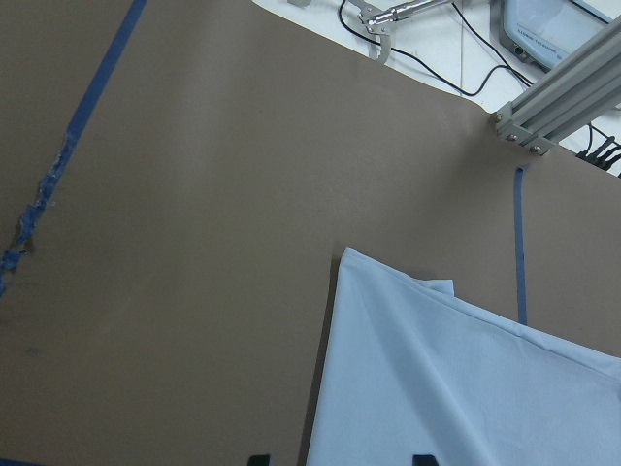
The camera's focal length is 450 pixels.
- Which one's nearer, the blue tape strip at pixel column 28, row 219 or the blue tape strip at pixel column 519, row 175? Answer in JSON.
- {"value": "blue tape strip at pixel column 28, row 219"}
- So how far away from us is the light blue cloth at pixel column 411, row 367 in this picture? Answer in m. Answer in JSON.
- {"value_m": 0.347}
